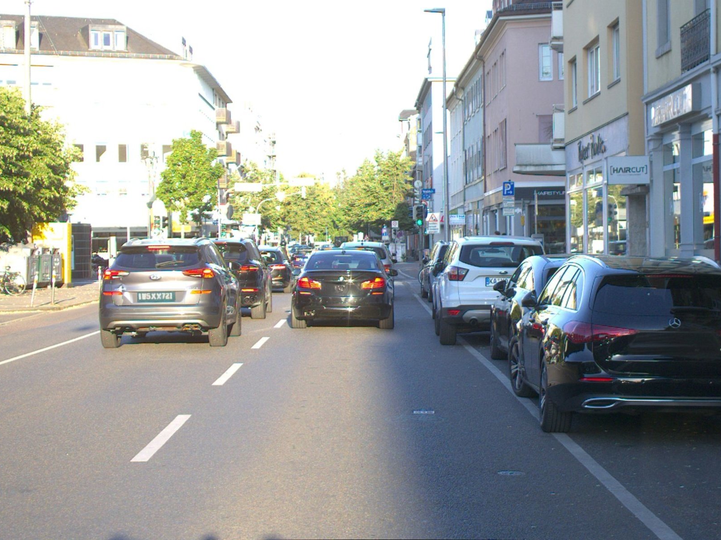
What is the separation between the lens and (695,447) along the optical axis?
1193 centimetres

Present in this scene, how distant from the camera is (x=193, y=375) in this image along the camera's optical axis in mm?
18350

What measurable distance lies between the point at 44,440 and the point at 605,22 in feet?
101

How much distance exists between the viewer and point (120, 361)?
20.6 m

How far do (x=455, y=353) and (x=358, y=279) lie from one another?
6.15 meters

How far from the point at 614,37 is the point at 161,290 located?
20.3 meters

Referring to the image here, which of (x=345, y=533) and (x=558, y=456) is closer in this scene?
(x=345, y=533)

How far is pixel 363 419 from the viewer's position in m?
13.7

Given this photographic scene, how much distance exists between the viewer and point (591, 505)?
9.34 metres

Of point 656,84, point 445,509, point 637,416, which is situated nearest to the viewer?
point 445,509

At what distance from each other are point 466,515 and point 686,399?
327 cm

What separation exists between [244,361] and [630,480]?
10.6 metres

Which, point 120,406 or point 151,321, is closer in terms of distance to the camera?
point 120,406

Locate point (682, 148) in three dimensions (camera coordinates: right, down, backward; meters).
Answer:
(6.85, -2.59, -32.81)

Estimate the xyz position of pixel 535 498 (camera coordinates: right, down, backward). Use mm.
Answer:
(1083, 1413, -9570)

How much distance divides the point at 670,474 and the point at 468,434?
246 cm

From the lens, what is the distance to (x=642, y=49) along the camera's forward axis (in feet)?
117

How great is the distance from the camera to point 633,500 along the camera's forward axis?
9.51 meters

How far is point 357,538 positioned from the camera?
8.25 meters

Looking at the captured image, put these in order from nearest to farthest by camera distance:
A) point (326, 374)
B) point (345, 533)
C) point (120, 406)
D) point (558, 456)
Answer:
point (345, 533)
point (558, 456)
point (120, 406)
point (326, 374)

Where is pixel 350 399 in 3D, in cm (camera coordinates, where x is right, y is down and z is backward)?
(-10, 129, -1550)

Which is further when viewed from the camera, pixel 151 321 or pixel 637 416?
pixel 151 321

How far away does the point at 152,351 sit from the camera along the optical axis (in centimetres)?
2228
